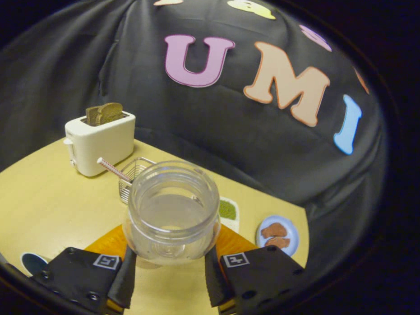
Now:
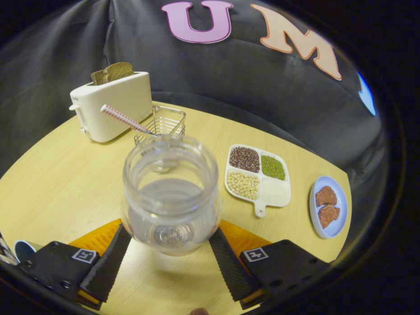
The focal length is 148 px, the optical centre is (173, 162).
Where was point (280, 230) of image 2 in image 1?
hidden
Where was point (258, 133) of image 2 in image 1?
[220, 178]
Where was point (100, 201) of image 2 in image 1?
[87, 227]
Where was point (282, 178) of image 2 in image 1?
[233, 218]
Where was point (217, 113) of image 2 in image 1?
[189, 154]
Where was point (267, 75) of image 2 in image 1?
[239, 125]
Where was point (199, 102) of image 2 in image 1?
[174, 142]
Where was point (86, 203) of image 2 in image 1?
[75, 228]
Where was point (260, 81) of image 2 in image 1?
[231, 130]
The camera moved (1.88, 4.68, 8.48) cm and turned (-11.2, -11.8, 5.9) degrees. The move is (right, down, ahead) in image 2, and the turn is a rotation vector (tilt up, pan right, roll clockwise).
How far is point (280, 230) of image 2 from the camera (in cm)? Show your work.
Same point in image 1: hidden, so can't triangulate
Estimated depth ~ 19.1 cm
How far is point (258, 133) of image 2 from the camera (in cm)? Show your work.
Same point in image 1: (220, 178)
Lens distortion: too large to triangulate
Estimated depth ~ 37.7 cm
